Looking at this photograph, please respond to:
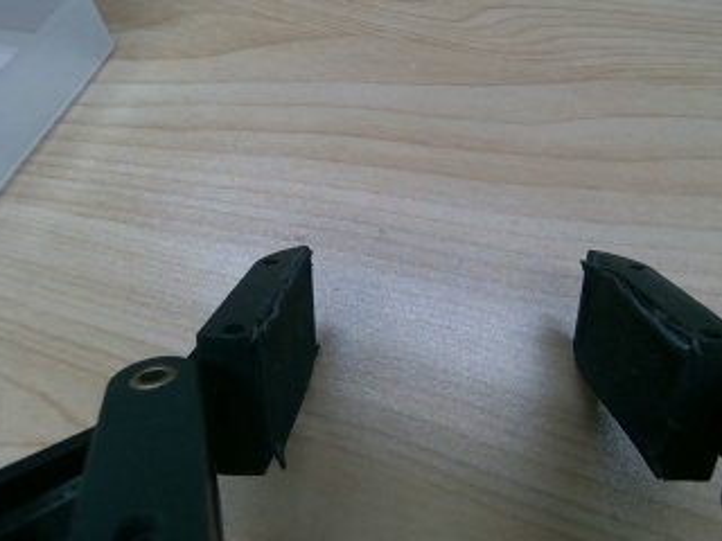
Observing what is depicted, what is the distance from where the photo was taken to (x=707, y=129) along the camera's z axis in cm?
13.2

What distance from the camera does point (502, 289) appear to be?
0.370ft

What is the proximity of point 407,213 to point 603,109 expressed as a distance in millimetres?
69

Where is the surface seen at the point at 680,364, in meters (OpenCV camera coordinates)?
(0.042, 0.012, 0.061)

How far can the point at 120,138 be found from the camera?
0.475ft

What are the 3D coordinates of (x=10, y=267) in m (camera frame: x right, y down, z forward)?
(-0.084, -0.001, 0.126)

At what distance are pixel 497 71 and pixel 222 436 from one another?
131 millimetres

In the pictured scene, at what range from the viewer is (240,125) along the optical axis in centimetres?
14.4

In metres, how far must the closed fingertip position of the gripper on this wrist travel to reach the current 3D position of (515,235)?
0.026

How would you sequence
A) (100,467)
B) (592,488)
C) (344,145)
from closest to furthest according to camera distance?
(100,467) → (592,488) → (344,145)

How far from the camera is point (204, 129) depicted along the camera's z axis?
0.144m

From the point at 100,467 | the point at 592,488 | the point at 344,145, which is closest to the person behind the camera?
the point at 100,467

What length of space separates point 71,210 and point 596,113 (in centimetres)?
14.7

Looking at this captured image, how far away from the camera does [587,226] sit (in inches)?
4.70

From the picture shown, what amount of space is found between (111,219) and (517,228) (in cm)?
10.3

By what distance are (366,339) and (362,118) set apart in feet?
0.223

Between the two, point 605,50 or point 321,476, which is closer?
point 321,476

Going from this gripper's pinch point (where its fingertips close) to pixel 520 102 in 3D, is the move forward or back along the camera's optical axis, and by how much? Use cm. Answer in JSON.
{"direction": "forward", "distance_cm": 3.0}

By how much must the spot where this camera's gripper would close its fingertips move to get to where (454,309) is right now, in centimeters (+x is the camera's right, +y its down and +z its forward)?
(0.3, 0.3, 0.0)

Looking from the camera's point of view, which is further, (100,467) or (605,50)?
(605,50)

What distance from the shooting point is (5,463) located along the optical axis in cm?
10.2

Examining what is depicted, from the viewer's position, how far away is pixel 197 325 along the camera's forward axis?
0.375ft

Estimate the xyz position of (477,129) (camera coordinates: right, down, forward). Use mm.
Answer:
(33, -40, 137)

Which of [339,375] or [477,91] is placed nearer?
[339,375]

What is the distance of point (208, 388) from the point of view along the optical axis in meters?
0.069

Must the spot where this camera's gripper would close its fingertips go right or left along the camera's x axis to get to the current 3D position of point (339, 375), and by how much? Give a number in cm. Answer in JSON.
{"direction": "left", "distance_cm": 2.3}

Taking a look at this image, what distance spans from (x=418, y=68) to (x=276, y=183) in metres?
0.060
